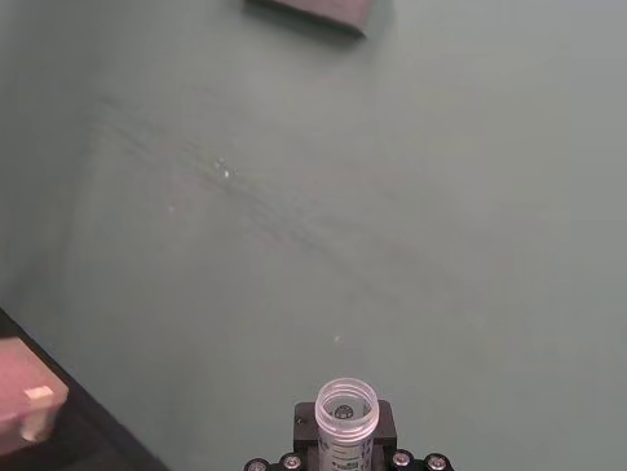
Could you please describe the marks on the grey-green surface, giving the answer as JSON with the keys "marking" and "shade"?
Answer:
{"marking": "faint diagonal smudges or streaks", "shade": "darker than the surface around them"}
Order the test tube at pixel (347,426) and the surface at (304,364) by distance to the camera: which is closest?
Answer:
test tube at pixel (347,426)
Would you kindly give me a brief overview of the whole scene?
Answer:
The view looks down on a mostly bare grey-green surface with some faint smudges. A clear, open-topped plastic container with a threaded rim is at the bottom, in front of a black mechanical part with visible screws. A pinkish block-like object sits on something dark at the lower left, and part of another dull pinkish object shows at the top edge.
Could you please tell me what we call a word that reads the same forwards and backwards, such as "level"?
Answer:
A palindrome
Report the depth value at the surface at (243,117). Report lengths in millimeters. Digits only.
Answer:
846
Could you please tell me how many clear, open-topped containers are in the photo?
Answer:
Just one
